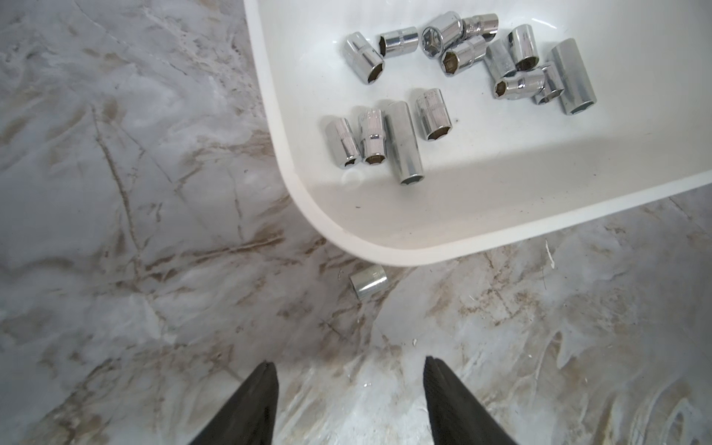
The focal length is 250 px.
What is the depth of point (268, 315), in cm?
14.4
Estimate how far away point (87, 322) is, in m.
0.134
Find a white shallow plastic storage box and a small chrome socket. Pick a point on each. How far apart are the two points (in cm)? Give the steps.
White shallow plastic storage box: pixel (527, 170), depth ≈ 17.4 cm
Small chrome socket: pixel (431, 107), depth ≈ 16.0 cm
Gap across the image ≈ 7.9 cm
Depth gap = 17.4 − 16.0 = 1.4 cm
Distance = √(gap across the image² + depth gap²) = √(7.9² + 1.4²) = 8.0 cm
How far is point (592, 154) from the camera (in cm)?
17.9
